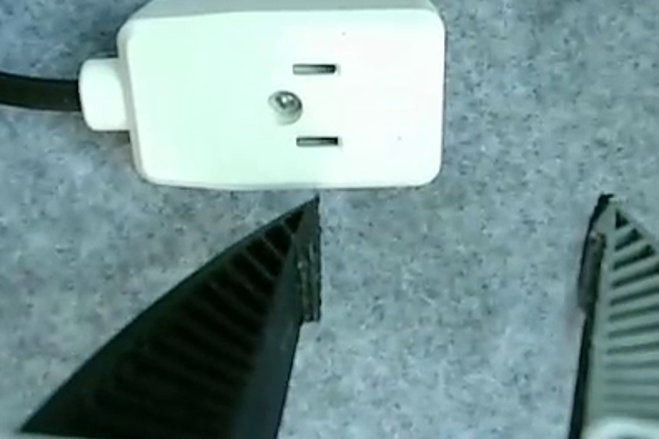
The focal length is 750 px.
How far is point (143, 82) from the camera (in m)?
0.115
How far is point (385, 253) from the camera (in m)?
0.149
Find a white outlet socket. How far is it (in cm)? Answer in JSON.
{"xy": [278, 88], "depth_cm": 11.6}
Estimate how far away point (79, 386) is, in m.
0.086
